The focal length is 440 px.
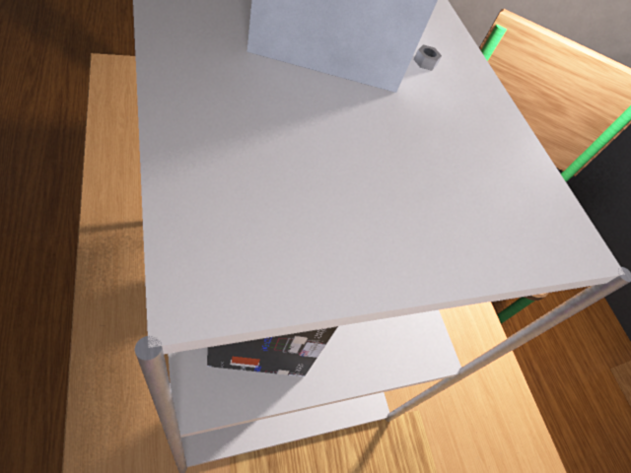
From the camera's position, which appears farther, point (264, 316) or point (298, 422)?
point (298, 422)

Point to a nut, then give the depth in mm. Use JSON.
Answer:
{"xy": [427, 57], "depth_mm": 368}

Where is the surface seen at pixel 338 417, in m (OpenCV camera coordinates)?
(0.035, 0.270, 0.655)

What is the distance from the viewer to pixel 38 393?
3.755 feet

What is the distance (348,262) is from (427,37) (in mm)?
267

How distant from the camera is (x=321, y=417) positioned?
0.651m

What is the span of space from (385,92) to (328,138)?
7.9 cm

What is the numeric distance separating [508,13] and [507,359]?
0.779 metres

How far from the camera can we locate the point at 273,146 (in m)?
0.288

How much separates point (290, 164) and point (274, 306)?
100mm

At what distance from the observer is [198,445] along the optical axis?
59.9cm

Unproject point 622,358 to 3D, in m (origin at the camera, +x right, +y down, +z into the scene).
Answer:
(1.138, 0.451, 1.579)

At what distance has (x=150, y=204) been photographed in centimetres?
24.5

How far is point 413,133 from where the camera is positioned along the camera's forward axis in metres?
0.326

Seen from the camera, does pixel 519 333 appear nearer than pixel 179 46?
No

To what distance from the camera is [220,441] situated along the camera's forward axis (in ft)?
1.990

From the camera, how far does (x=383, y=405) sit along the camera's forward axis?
67.8 cm

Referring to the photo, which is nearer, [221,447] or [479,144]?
[479,144]
